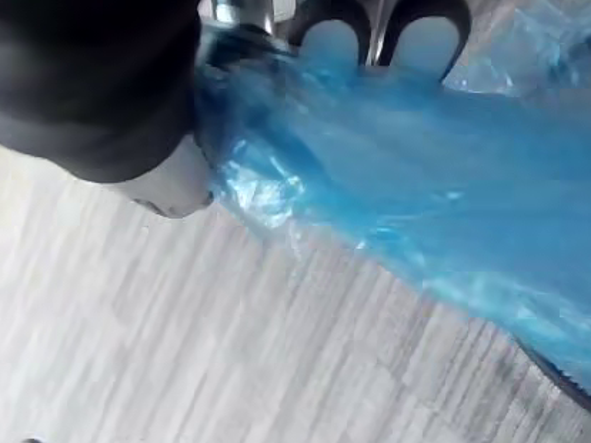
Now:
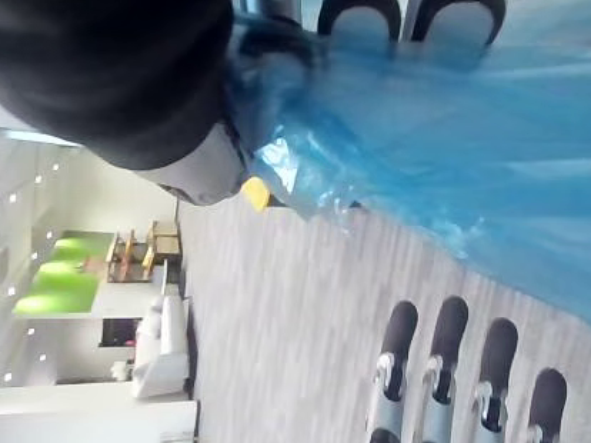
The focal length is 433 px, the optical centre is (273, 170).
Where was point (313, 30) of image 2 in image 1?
moved
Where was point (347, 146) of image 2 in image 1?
moved
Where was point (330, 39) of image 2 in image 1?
moved
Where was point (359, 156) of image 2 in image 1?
moved
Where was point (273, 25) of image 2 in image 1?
moved
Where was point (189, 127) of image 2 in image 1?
on the gripper
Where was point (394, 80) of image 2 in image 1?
moved
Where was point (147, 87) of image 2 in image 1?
on the gripper
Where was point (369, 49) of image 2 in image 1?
moved
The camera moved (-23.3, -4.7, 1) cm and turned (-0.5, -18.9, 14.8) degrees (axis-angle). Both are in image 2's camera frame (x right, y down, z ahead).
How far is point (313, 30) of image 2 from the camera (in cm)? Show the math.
In image 1: it moved, so can't triangulate
Depth ≈ 9.1 cm
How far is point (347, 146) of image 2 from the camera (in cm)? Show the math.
In image 1: it moved, so can't triangulate
Depth ≈ 8.0 cm
